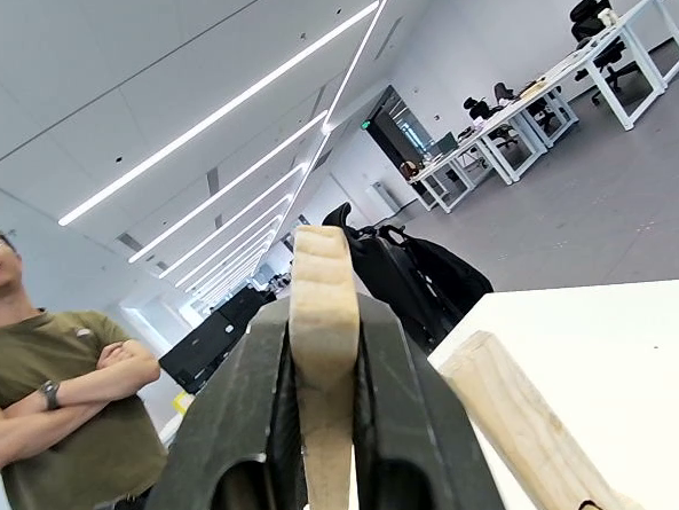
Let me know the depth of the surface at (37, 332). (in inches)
34.5
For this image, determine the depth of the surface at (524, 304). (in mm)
637
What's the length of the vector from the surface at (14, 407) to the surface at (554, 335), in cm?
115.3
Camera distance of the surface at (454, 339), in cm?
71.4
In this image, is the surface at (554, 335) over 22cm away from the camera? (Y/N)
Y.
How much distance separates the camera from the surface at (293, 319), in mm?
68
